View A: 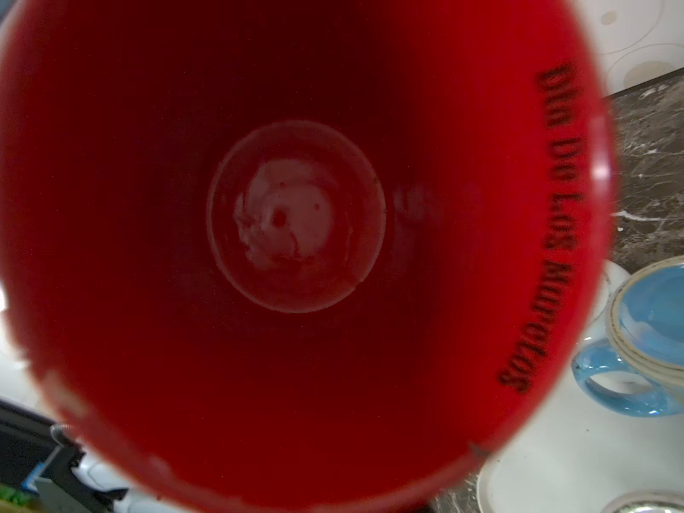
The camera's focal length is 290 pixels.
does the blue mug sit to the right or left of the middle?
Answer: Right
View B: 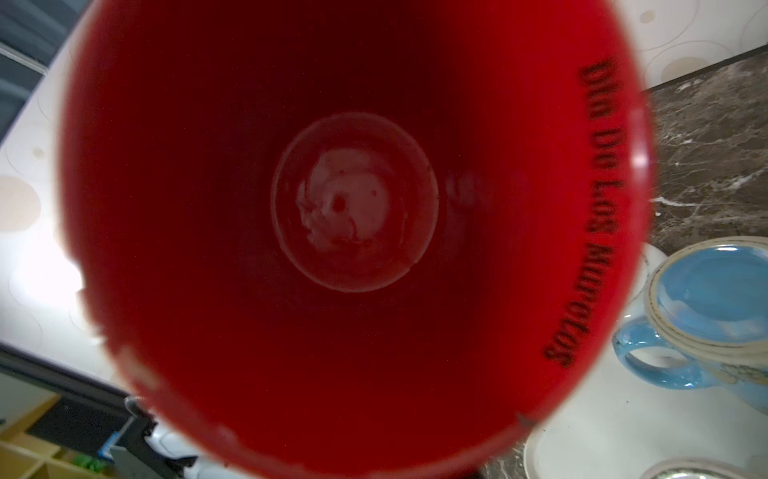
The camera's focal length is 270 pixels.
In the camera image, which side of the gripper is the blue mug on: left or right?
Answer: Right
